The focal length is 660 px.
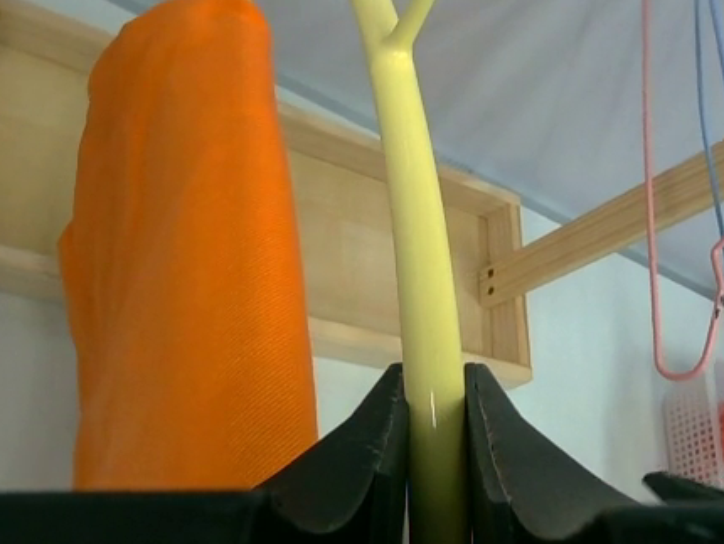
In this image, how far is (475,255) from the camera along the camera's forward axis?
78.4 cm

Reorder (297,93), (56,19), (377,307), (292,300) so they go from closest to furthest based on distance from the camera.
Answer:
(292,300), (56,19), (377,307), (297,93)

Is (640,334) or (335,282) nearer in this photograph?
(335,282)

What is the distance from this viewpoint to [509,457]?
0.289 feet

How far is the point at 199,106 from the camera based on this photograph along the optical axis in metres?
0.271

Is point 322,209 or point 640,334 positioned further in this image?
point 640,334

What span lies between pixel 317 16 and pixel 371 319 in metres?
0.321

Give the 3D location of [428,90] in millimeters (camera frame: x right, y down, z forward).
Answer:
(78, -212, 769)

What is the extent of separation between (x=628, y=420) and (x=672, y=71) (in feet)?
1.409

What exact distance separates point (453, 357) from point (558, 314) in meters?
0.746

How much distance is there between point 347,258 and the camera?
694 mm

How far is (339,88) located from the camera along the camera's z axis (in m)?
0.784

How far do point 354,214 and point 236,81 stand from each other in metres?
0.446

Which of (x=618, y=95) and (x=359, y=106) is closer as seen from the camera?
(x=618, y=95)

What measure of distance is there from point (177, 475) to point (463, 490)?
117mm

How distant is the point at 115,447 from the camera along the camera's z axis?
226mm

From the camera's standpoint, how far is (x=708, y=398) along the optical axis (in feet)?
2.504

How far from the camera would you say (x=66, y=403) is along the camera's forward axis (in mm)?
520

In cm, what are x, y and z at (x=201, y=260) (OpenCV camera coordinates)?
(-5.5, -0.4, 23.4)

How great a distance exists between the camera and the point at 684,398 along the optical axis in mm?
812

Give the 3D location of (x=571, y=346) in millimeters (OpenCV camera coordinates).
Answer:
(268, 95, 816)

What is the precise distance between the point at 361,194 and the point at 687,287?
1.967 feet

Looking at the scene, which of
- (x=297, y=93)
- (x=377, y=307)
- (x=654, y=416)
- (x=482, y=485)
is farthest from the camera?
(x=654, y=416)
